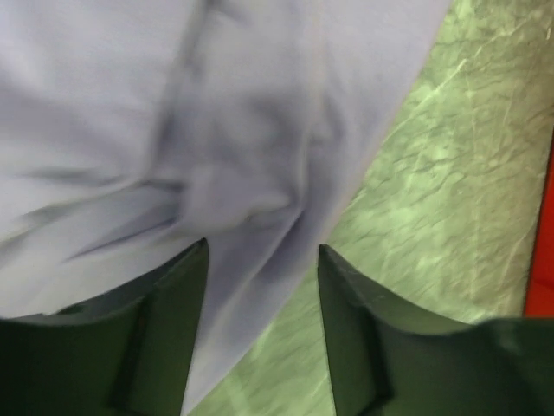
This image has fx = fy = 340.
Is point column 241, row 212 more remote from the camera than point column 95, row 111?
Yes.
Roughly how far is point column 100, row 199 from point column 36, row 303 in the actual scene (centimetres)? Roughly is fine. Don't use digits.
Five centimetres.
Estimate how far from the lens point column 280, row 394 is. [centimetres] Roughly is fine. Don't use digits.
Twenty-two centimetres.
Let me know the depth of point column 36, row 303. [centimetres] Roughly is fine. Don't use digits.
Fifteen centimetres.
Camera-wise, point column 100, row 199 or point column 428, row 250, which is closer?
Point column 100, row 199.
